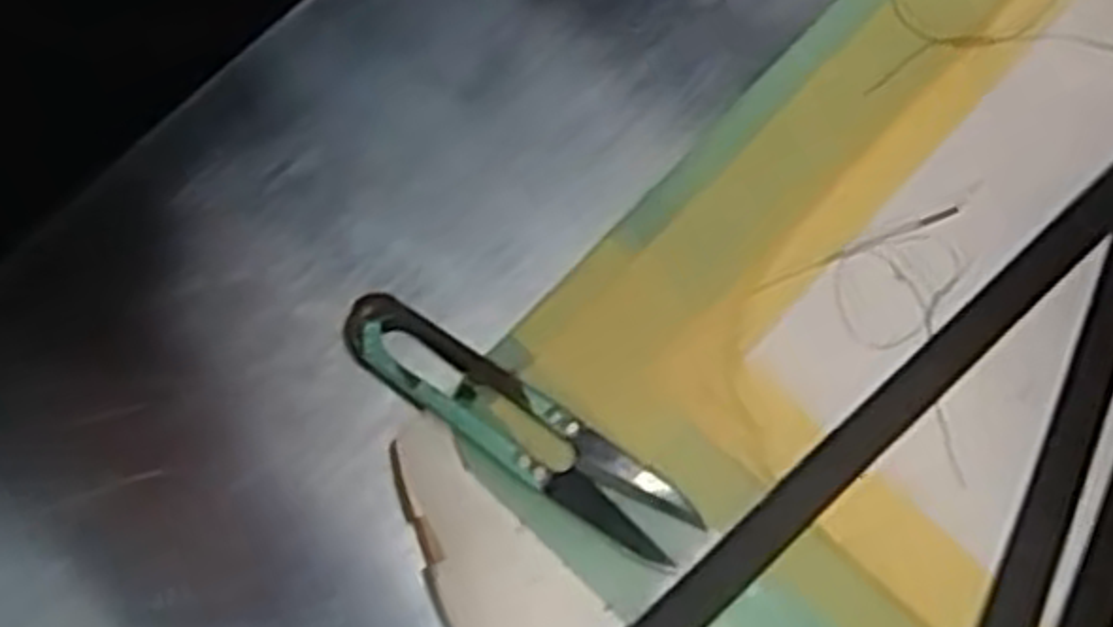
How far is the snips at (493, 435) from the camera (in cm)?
31.6
